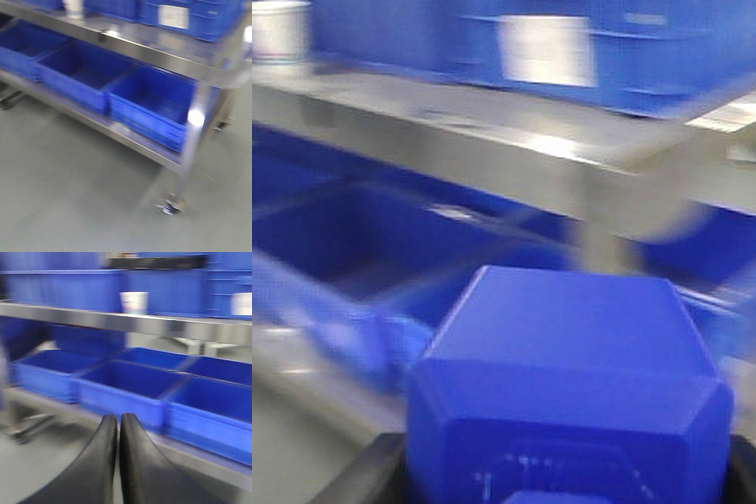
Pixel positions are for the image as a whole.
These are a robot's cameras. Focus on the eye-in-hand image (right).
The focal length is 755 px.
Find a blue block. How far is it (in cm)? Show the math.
Pixel: (565, 419)
Edges: (407, 461), (720, 485)
Size in pixels = sqrt((720 - 407)^2 + (485 - 461)^2) = 314 px
Real size: about 4.4 cm
Depth = focal length * real size / size in pixels = 755 * 4.4 / 314 = 10.6 cm
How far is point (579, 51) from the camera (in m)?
0.85
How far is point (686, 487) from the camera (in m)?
0.10
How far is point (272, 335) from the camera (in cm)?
138.6
